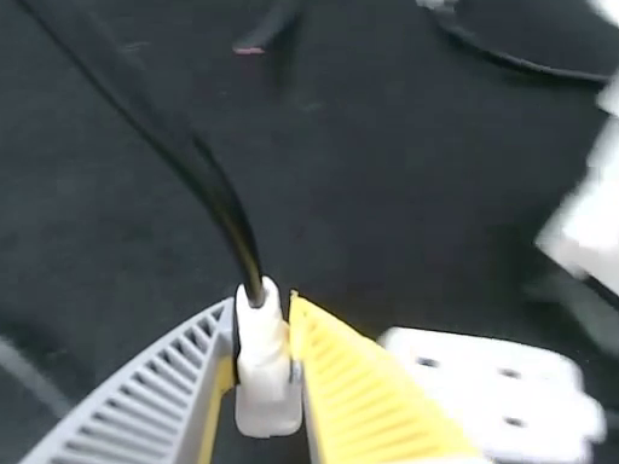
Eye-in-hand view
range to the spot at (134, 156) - 7 inches
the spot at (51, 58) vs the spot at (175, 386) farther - the spot at (51, 58)
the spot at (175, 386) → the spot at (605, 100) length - 8 inches
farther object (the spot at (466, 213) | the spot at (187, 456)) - the spot at (466, 213)
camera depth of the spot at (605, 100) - 9 inches
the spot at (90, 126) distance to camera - 7 inches
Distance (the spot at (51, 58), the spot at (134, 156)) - 2 inches
